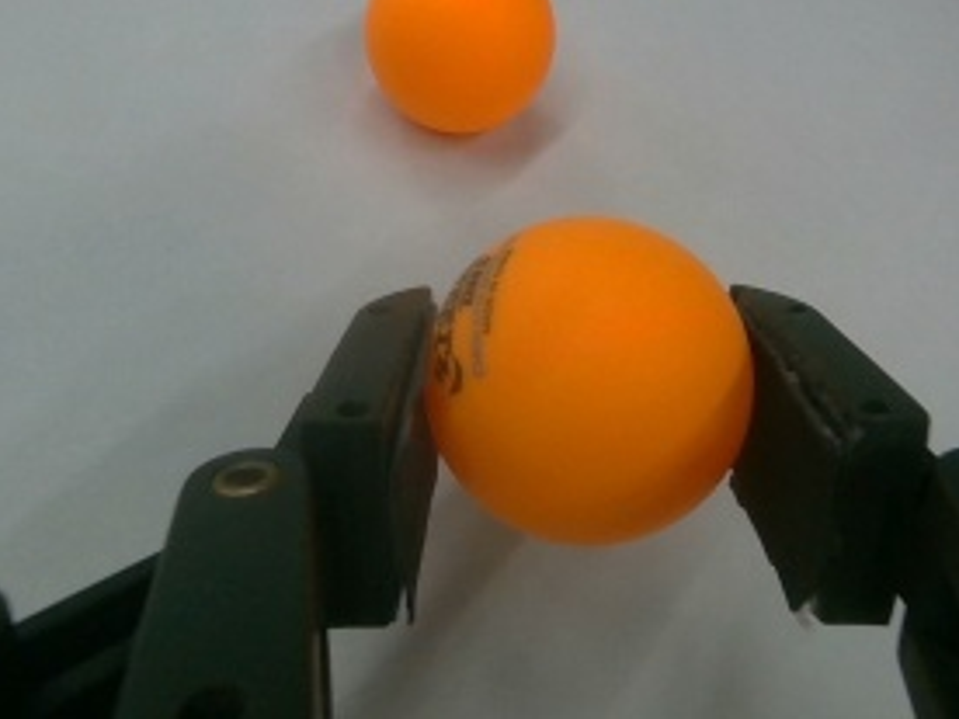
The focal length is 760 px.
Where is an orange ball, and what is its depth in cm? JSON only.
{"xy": [592, 362], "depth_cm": 7.0}
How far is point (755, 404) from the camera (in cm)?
8.1
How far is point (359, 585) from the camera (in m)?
0.073
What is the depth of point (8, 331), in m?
0.131
